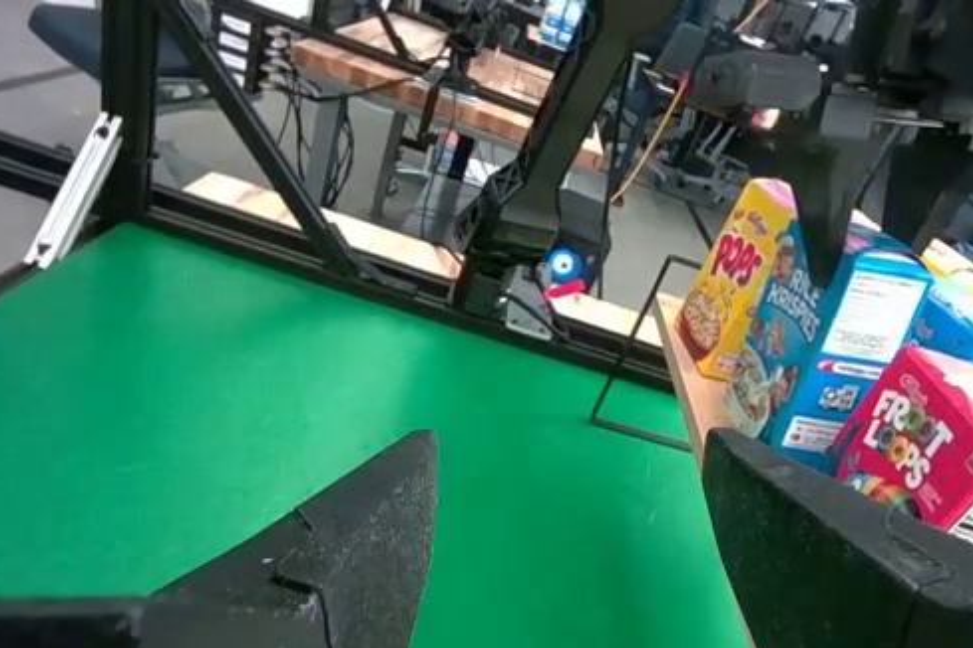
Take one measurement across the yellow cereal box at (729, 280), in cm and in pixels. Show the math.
True size ≈ 13.2 cm
Edges: (698, 367), (765, 180)
Size in pixels = √((765 − 698)² + (367 − 180)²) = 199 px
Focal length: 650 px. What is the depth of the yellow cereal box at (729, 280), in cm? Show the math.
Depth = focal length × true size / size in pixels = 650 × 13.2 / 199 = 43.1 cm
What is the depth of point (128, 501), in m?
0.388
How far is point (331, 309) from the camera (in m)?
0.635
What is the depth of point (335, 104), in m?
1.682
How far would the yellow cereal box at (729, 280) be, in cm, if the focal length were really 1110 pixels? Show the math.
Depth = focal length × true size / size in pixels = 1110 × 13.2 / 199 = 73.6 cm
